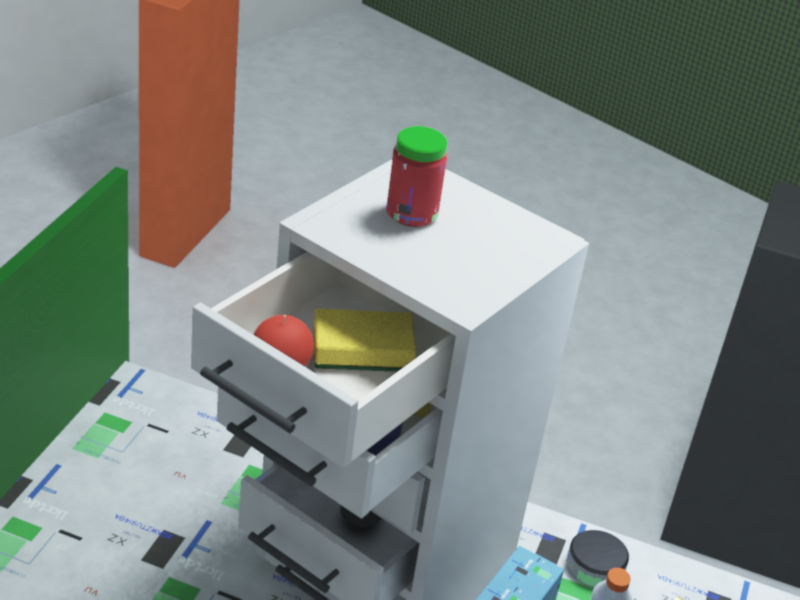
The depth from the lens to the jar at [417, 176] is 1.53 meters.
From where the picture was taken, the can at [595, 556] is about 1.91 meters away.
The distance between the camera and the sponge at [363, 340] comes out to 1.52 meters.
